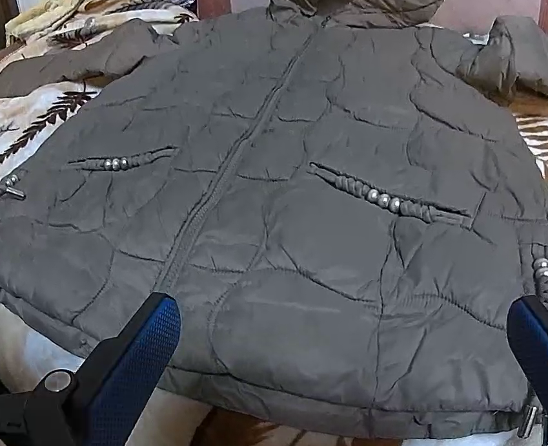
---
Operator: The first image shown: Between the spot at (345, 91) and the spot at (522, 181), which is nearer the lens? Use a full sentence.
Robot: In the depth comparison of the spot at (522, 181) and the spot at (345, 91), the closer one is the spot at (522, 181).
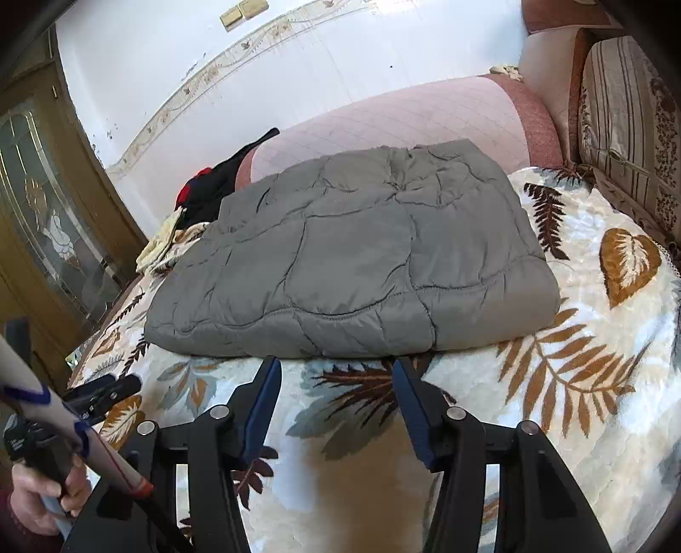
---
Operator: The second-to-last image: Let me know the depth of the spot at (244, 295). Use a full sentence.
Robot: Relative to the camera, the spot at (244, 295) sits at a depth of 0.242 m.
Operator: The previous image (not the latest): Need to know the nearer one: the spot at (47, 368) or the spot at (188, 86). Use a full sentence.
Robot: Comparing the spot at (47, 368) with the spot at (188, 86), the nearer to the camera is the spot at (47, 368).
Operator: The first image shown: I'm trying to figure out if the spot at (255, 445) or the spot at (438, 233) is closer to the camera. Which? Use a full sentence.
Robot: Between the spot at (255, 445) and the spot at (438, 233), the lens is nearest to the spot at (255, 445).
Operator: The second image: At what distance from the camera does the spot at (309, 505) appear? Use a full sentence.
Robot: Looking through the camera, the spot at (309, 505) is about 0.155 m away.
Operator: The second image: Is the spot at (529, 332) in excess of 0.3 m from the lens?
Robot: no
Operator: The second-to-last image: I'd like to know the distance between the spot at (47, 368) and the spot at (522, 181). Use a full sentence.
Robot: The distance of the spot at (47, 368) from the spot at (522, 181) is about 0.408 m.
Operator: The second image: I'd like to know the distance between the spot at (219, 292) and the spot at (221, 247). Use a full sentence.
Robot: Measured in 3D, the distance from the spot at (219, 292) to the spot at (221, 247) is 0.087 m.
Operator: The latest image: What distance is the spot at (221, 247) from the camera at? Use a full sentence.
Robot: The spot at (221, 247) appears at a camera distance of 0.332 m.
